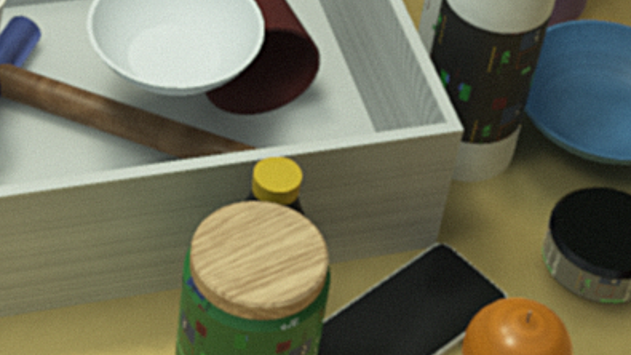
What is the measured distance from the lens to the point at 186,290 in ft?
3.603

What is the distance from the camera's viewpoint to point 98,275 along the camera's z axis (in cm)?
122.9

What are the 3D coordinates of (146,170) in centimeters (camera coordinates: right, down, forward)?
(-10.7, -0.5, 117.1)

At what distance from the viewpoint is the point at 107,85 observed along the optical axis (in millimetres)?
1382

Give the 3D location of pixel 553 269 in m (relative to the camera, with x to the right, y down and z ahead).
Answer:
(0.166, 0.064, 1.299)

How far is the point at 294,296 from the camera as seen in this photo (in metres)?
1.075

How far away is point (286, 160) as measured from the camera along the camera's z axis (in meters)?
1.164

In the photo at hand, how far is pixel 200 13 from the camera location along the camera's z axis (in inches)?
52.22

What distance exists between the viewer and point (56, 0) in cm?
143.5

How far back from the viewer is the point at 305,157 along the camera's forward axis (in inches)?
47.28

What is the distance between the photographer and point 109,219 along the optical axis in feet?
3.904
